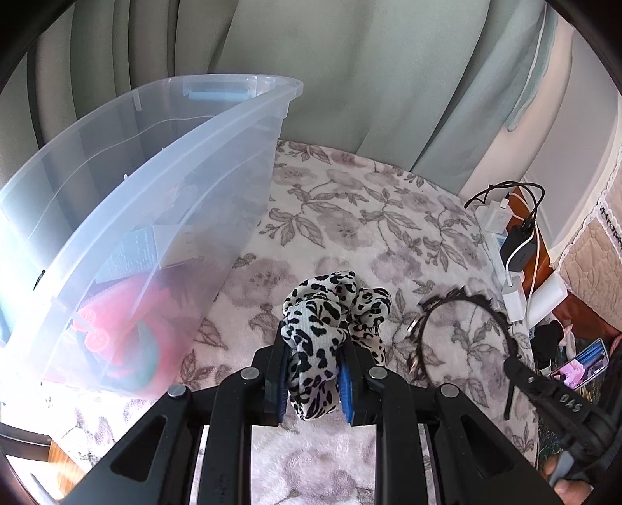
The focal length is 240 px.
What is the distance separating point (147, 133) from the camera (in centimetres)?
21.2

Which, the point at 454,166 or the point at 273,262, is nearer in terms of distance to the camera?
the point at 273,262

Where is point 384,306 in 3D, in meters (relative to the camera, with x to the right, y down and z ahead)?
(0.040, 0.021, 0.124)

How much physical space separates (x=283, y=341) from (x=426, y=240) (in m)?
0.287

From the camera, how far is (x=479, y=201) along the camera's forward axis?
39.8 cm

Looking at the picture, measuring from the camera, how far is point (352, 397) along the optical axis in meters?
0.070

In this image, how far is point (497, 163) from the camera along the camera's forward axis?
1.118ft

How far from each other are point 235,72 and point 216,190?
320 millimetres

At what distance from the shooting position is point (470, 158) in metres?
0.346

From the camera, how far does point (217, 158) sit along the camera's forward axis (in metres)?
0.116

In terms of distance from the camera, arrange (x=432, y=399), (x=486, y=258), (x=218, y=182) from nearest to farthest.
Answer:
(x=432, y=399) → (x=218, y=182) → (x=486, y=258)

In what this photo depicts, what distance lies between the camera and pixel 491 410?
0.577ft

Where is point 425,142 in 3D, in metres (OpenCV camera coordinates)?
(0.196, -0.212, 0.333)

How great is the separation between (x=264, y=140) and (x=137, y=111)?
185 mm

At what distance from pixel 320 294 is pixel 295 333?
3.0 cm

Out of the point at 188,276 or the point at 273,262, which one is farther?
the point at 273,262

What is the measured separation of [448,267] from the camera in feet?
0.949

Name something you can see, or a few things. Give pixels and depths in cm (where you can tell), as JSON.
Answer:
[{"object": "white chargers", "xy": [494, 218], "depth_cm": 31.1}, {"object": "flowery fuzzy cloth", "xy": [350, 229], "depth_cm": 29.8}, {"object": "big see-through plastic box", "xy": [148, 202]}, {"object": "black-and-white spotted cloth scrunchie", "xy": [331, 311], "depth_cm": 10.7}]
